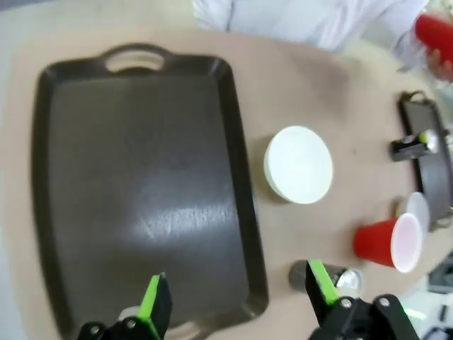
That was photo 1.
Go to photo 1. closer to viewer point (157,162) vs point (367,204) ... Point (157,162)
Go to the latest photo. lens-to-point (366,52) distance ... 503 millimeters
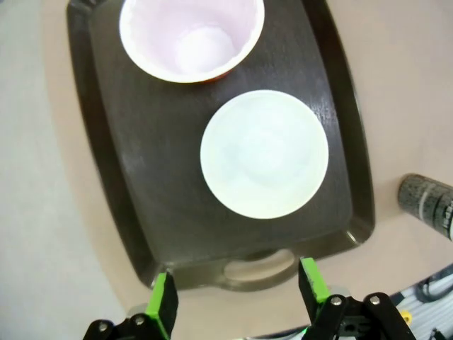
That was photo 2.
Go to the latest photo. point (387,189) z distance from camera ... 296 millimeters
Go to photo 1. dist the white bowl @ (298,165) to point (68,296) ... 335 millimeters
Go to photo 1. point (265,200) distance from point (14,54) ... 442 millimeters
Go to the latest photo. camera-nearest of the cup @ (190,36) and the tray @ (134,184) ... The cup
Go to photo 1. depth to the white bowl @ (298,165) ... 314 millimeters
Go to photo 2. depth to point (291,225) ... 285 millimeters
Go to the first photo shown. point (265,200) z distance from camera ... 354 millimeters
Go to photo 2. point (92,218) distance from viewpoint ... 285 millimeters
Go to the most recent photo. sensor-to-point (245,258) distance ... 292 millimeters
